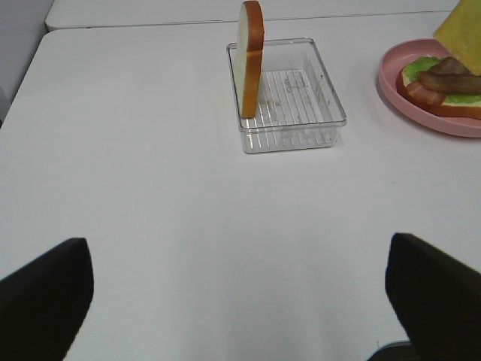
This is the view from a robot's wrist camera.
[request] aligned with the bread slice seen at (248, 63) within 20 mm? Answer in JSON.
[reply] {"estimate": false}
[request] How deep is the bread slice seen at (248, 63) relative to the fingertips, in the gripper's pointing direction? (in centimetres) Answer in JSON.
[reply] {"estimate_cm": 37.3}
